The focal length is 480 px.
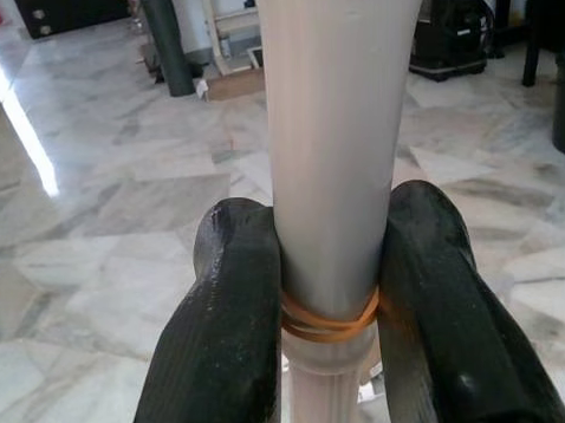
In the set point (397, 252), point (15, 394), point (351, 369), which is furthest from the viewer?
point (15, 394)

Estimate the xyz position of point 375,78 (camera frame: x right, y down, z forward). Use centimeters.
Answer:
(1.3, -1.8, 6.4)

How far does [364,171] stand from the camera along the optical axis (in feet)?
0.236

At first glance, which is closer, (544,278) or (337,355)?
(337,355)

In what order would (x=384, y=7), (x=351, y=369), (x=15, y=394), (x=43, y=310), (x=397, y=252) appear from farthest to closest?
(x=43, y=310), (x=15, y=394), (x=351, y=369), (x=397, y=252), (x=384, y=7)

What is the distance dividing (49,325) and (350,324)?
47.95 inches

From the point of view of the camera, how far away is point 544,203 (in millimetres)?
1216

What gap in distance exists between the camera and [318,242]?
8.0 centimetres

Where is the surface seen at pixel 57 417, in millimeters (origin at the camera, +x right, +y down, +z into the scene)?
(-433, 397, 946)

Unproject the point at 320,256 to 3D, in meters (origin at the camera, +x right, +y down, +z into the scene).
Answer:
(0.006, 0.008, 0.081)

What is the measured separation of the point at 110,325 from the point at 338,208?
1.145 m

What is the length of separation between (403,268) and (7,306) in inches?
53.49

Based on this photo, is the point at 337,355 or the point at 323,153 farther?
the point at 337,355

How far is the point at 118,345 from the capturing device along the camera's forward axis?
1063 mm

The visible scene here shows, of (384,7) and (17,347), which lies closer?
(384,7)

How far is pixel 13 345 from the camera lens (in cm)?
111.0

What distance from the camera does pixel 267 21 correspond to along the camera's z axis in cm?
6.4

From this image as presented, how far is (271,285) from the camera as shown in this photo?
0.248 ft

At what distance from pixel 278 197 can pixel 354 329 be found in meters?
0.031

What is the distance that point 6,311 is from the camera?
3.958 feet

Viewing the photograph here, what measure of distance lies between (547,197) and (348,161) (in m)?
1.344

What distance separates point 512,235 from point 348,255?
3.896 feet

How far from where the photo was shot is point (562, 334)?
91.3cm
